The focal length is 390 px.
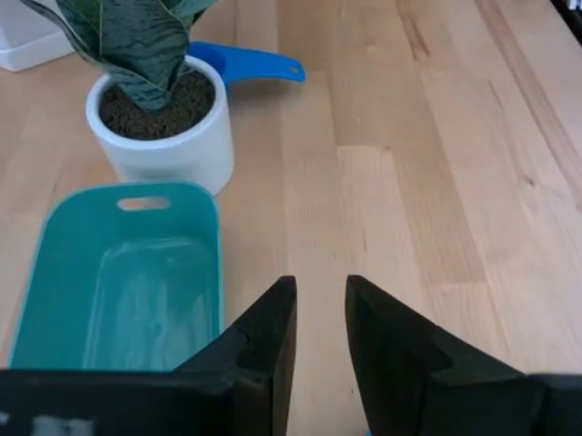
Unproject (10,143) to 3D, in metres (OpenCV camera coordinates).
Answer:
(-0.253, -0.067, 0.345)

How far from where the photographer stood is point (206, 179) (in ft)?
0.977

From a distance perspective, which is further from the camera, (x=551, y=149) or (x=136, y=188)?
(x=551, y=149)

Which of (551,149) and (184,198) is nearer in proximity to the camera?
(184,198)

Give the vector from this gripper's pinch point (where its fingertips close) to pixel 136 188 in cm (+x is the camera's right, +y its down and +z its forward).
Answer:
(-10.7, -3.9, 14.0)

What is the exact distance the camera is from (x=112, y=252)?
28.4 cm

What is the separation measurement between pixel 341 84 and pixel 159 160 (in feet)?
0.713

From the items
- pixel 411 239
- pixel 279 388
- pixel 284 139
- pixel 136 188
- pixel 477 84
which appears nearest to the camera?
pixel 279 388

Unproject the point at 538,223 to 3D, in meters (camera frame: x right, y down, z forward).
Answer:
(0.198, 0.004, 0.315)

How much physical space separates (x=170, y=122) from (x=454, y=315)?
0.236 m

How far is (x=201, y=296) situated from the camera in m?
0.272

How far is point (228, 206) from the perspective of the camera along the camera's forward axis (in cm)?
31.6

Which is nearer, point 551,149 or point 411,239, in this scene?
point 411,239

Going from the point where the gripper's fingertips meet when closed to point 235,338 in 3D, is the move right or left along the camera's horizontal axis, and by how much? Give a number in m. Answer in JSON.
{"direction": "left", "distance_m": 0.017}

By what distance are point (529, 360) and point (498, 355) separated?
0.064 feet

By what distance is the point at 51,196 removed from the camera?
31.6cm

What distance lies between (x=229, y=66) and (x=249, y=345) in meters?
0.332

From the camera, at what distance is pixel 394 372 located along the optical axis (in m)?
0.070

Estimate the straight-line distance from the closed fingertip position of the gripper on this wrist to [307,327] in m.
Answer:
0.165

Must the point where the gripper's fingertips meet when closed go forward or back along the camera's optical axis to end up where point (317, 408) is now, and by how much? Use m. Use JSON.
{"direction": "forward", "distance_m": 0.129}

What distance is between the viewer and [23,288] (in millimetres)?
274

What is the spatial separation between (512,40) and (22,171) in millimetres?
516

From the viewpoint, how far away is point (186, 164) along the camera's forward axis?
0.271 metres

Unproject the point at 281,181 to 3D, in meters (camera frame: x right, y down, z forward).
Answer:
(-0.008, -0.031, 0.331)

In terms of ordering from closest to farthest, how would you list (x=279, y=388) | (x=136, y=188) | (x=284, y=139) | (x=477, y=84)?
(x=279, y=388)
(x=136, y=188)
(x=284, y=139)
(x=477, y=84)

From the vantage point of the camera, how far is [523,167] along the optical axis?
13.60 inches

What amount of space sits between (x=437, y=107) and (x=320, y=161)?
13.6 cm
